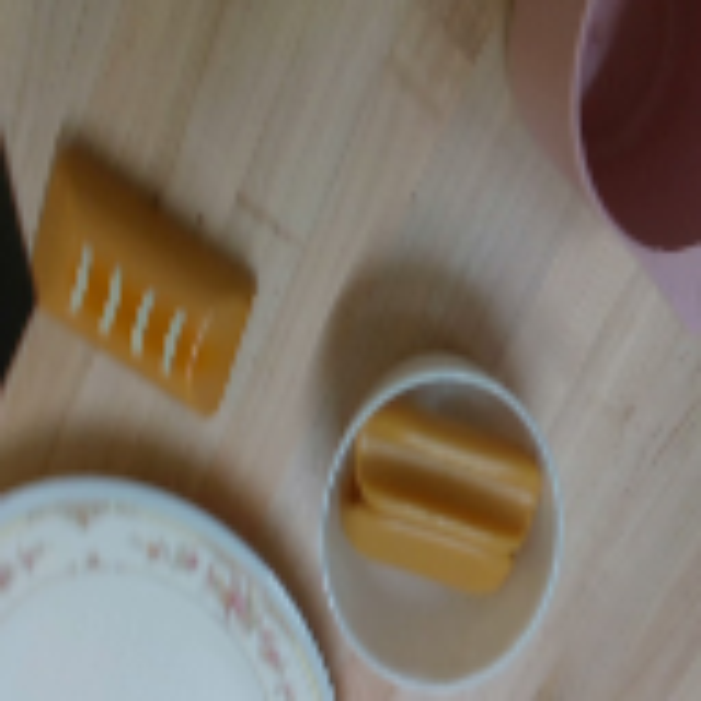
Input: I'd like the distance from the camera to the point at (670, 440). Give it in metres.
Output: Approximately 0.333 metres.
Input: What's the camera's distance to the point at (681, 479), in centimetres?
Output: The depth is 33.7 centimetres.
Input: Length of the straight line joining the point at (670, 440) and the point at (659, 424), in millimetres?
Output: 9 millimetres or so.
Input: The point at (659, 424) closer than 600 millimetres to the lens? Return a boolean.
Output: True
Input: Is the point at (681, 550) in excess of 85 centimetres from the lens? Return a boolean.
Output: False
